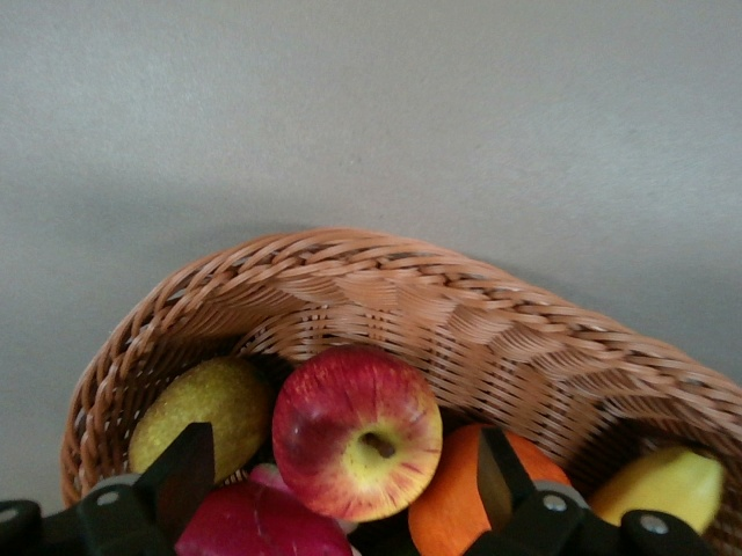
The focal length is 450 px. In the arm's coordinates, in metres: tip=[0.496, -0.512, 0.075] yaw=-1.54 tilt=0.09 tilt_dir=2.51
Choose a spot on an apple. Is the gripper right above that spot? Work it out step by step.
Apple: pixel (356, 414)
Where the gripper would land: (347, 448)
Gap right in the picture ≈ 0.003 m
Gap up in the picture ≈ 0.013 m
Picture right, in the arm's axes = (cos(yaw), sin(yaw)) = (cos(-1.54), sin(-1.54)) = (0.031, -1.000)
Picture up, in the arm's axes = (-sin(yaw), cos(yaw)) = (1.000, 0.031)
Move = gap right × picture right + gap up × picture up = 0.003 × (0.031, -1.000) + 0.013 × (1.000, 0.031) = (0.013, -0.003) m
New position = tip + move = (0.496, -0.512) + (0.013, -0.003) = (0.509, -0.515) m
Distance to move = √(0.013² + (-0.003)²) = 0.013 m
Lined up (within 0.02 m)? 0.013 < 0.02, so yes
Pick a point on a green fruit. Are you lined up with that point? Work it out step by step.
Green fruit: pixel (225, 393)
Where the gripper would land: (347, 448)
Gap right in the picture ≈ -0.052 m
Gap up in the picture ≈ 0.015 m
Picture right, in the arm's axes = (cos(yaw), sin(yaw)) = (cos(-1.54), sin(-1.54)) = (0.031, -1.000)
Picture up, in the arm's axes = (-sin(yaw), cos(yaw)) = (1.000, 0.031)
Move = gap right × picture right + gap up × picture up = -0.052 × (0.031, -1.000) + 0.015 × (1.000, 0.031) = (0.013, 0.052) m
New position = tip + move = (0.496, -0.512) + (0.013, 0.052) = (0.509, -0.460) m
Distance to move = √(0.013² + 0.052²) = 0.054 m
Lined up (within 0.02 m)? 0.054 ≥ 0.02, so no
